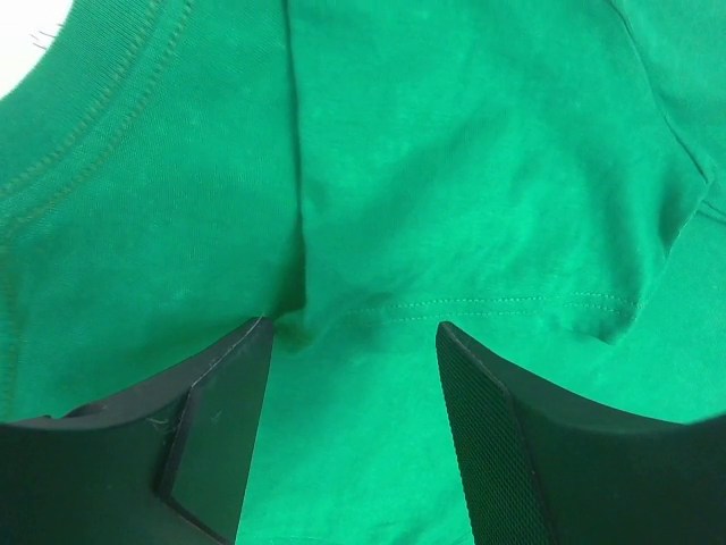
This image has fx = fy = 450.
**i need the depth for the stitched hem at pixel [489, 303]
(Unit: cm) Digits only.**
18.7

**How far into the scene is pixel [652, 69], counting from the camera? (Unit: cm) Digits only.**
17.2

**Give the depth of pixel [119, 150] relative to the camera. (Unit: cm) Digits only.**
12.9

